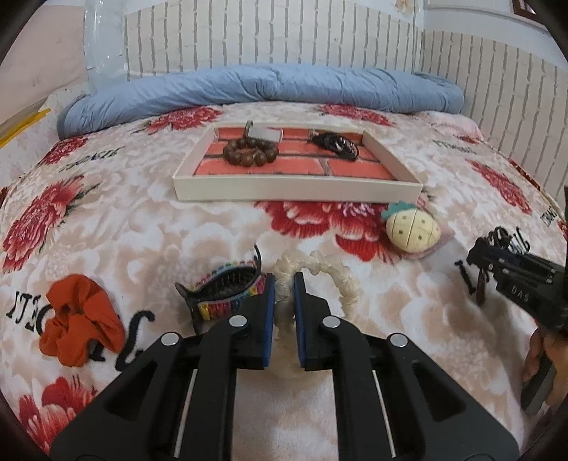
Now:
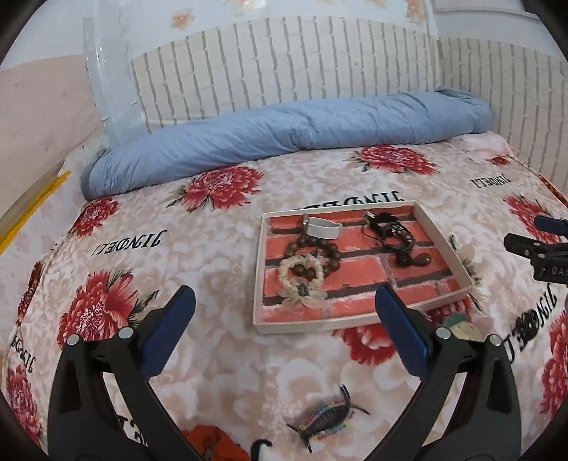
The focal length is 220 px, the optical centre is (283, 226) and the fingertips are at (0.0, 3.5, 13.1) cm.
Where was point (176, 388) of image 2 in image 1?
[83, 254]
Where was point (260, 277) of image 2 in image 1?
[194, 158]
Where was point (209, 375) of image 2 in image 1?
[117, 236]
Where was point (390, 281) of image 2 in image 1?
[326, 175]
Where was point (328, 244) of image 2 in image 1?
[267, 144]
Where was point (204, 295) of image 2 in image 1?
[140, 179]
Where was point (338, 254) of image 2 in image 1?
[276, 149]
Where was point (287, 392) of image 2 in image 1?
[189, 254]
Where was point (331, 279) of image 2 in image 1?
[264, 167]
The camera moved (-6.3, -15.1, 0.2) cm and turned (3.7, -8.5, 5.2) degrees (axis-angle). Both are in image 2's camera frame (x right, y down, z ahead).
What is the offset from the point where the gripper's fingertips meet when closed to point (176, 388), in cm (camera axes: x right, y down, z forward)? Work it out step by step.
Match in image 1: (83, 254)
Lens distortion: too large to triangulate
Depth by eye ≈ 20.6 cm
Right of the camera ≈ -14.4 cm
Down from the camera ≈ 21.7 cm
Offset = (right, down, depth) − fingertips = (-14.4, 21.7, 20.6) − (0.0, 3.5, 13.1) = (-14.4, 18.2, 7.5) cm
Between the fingers? no
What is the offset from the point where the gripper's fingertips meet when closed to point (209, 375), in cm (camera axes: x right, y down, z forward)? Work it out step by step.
Match in image 1: (117, 236)
Lens distortion: too large to triangulate
Depth by eye ≈ 22.5 cm
Right of the camera ≈ -9.6 cm
Down from the camera ≈ 19.4 cm
Offset = (right, down, depth) − fingertips = (-9.6, 19.4, 22.5) − (0.0, 3.5, 13.1) = (-9.6, 15.9, 9.4) cm
Between the fingers? no
